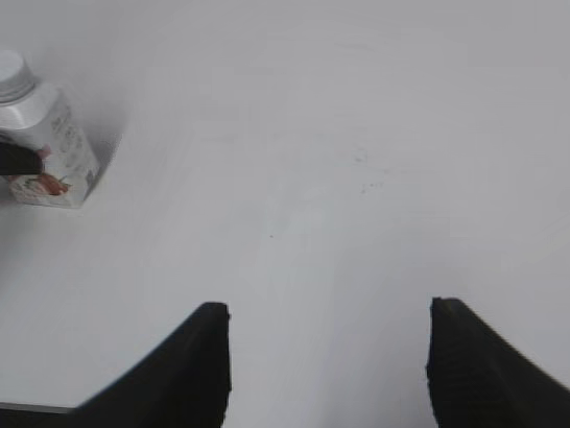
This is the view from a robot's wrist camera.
Point to the bottle, then give the depth in m. -> (47, 146), 0.395 m
